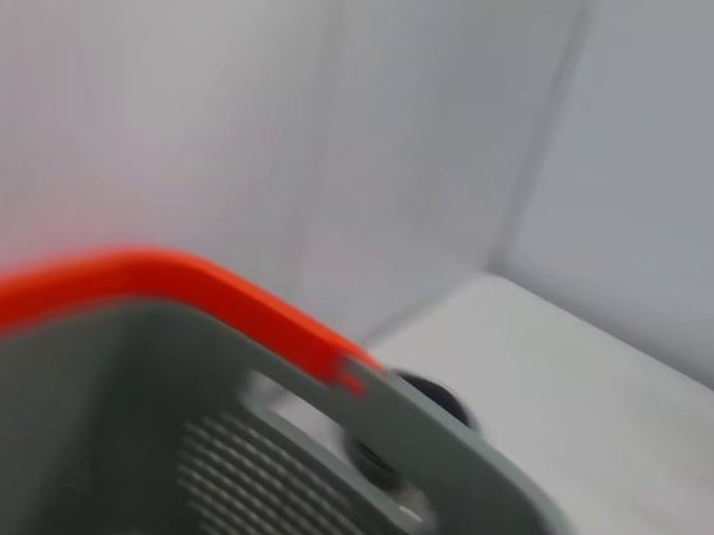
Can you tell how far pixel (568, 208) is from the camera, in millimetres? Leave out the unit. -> 816
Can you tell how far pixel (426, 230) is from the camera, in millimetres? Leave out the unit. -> 691
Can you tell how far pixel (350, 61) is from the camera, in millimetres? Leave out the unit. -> 489
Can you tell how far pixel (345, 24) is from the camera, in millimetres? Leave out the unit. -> 468
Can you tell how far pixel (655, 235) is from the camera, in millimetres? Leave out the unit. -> 775
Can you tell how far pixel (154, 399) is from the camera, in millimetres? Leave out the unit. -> 412
